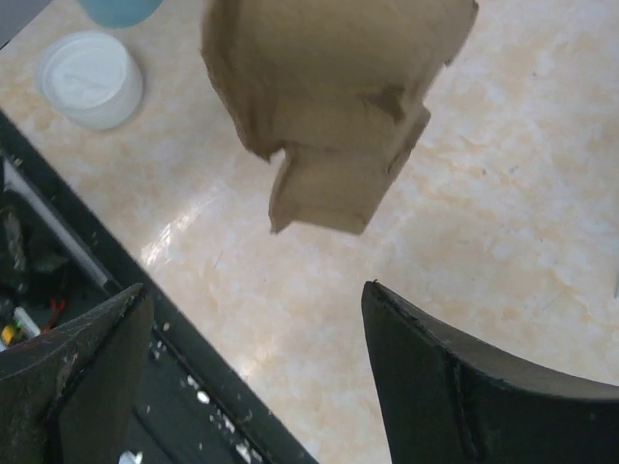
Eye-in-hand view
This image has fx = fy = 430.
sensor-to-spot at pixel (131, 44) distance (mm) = 459
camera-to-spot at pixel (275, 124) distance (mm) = 136
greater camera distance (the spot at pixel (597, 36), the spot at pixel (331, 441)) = spot at pixel (597, 36)
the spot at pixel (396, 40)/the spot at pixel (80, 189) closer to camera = spot at pixel (396, 40)
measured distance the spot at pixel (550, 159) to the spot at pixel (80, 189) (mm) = 459
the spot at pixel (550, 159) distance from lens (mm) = 415
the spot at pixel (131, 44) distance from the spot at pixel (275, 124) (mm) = 411
